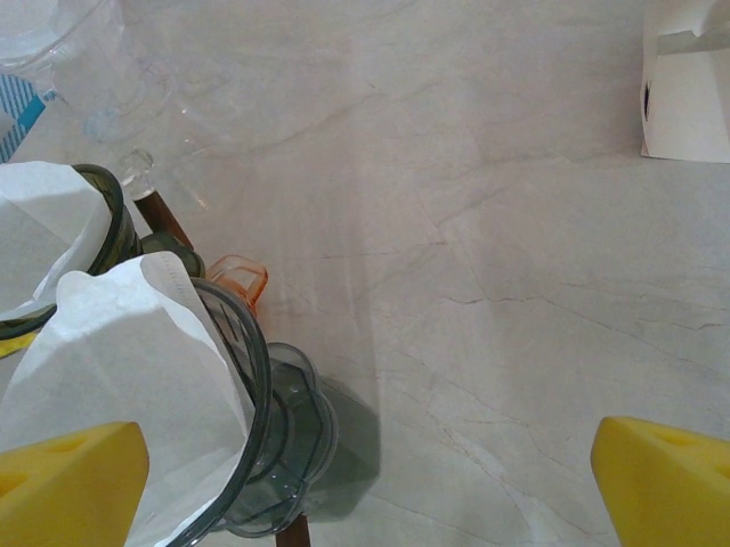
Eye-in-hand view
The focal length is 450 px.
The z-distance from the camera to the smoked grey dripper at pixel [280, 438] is 22 cm.
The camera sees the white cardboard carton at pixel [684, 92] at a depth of 34 cm.
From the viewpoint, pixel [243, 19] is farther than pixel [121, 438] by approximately 49 cm.
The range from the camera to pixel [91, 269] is 21 cm.
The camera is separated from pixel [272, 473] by 21 cm.
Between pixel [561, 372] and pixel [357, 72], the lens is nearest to pixel [561, 372].
